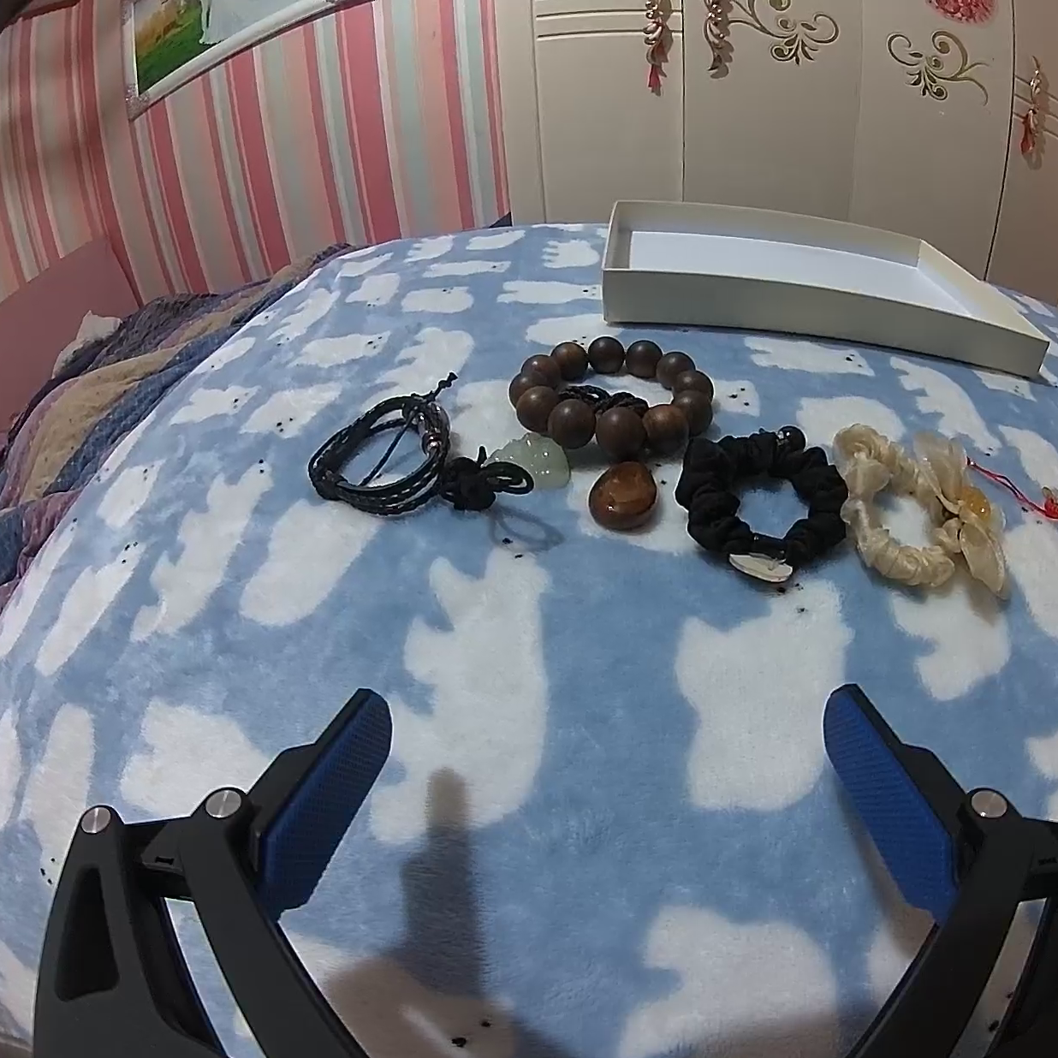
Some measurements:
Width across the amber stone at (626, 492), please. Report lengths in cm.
2.6 cm
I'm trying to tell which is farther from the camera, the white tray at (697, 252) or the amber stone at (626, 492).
the white tray
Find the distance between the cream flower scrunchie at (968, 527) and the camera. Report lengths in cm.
15.3 cm
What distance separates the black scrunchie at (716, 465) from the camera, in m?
0.183 m
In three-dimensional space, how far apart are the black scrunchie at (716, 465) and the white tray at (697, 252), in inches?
12.8 in
